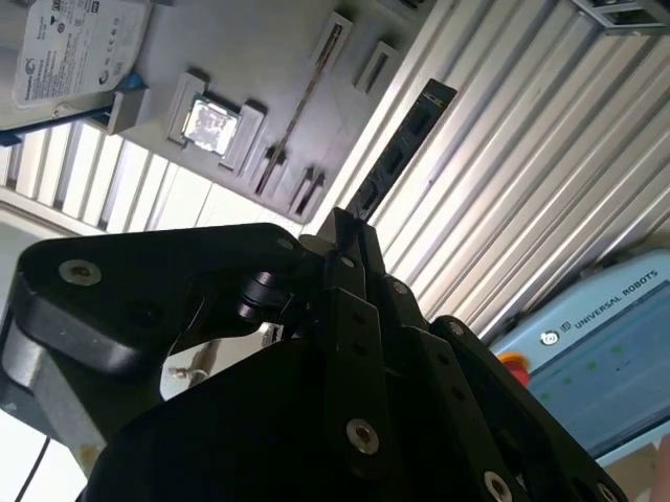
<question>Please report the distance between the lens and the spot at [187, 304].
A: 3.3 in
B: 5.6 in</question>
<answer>A: 3.3 in</answer>
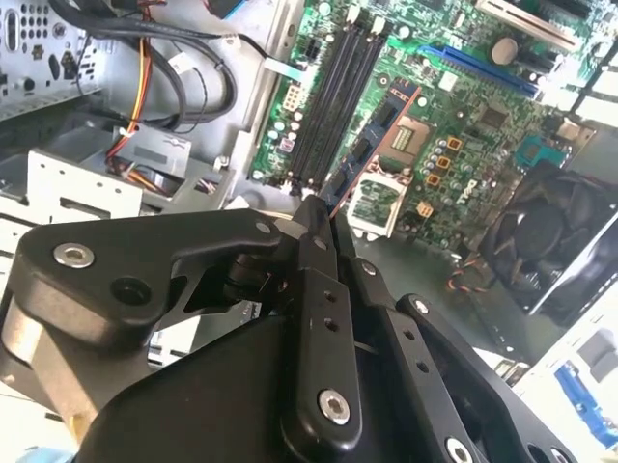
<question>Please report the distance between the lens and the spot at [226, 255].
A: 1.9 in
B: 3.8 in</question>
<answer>B: 3.8 in</answer>
